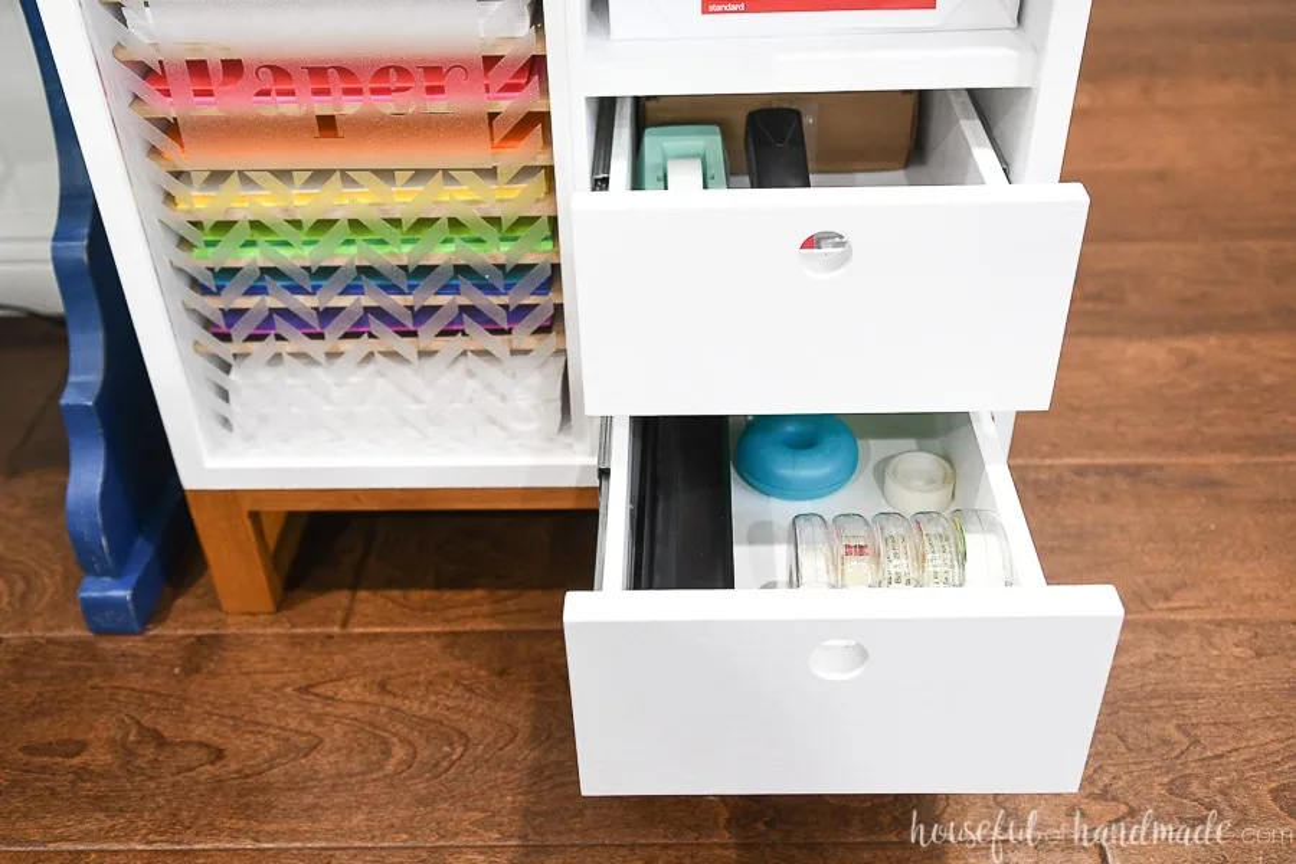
- Please tell me whether the cardboard box at x=822, y=120 or the open drawer at x=835, y=655 is farther from the camera.
[a] the open drawer
[b] the cardboard box
- b
- Next: overall length of the teal round object. In m, please. Round it.
- 0.1 metres
- narrower than 0.09 metres, the teal tape dispenser?
[a] Yes
[b] No
- a
